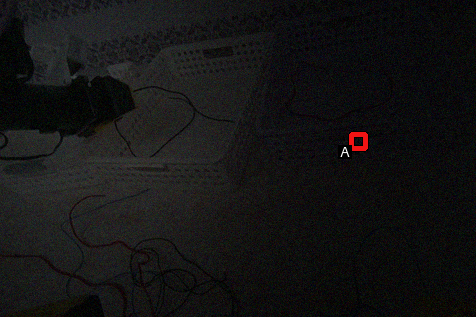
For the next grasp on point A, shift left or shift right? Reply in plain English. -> Point A? right.
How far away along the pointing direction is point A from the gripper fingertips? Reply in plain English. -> Point A is 0.322 m ahead.
